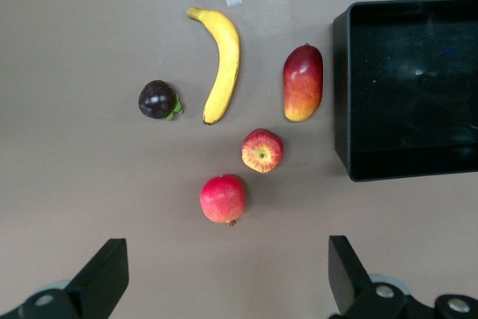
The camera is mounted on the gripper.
> What lateral and vertical jog brings the TCP onto the line toward the box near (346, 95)? No need to be exact. Reply in plain English.
15 cm to the right and 6 cm up, then it's aligned.
> Report the distance the banana lies ahead of the fingertips along the gripper's heading. No need to be exact. Tell me briefly.
Around 39 cm to go.
> how much do we translate the arm in the plane at right angles to the fingers to target the banana
No need to be exact. Tell me briefly.
About 4 cm to the left and 11 cm up.
> On which side, left or right, of the fingers is the apple? Tell me briefly.
right
> From the tips of the fingers, how far forward along the approach axis is the apple? No need to be exact. Tell me briefly.
Around 38 cm to go.
> how far ahead of the gripper tips is the box along its axis
No need to be exact. Tell me briefly.
The box: 33 cm.
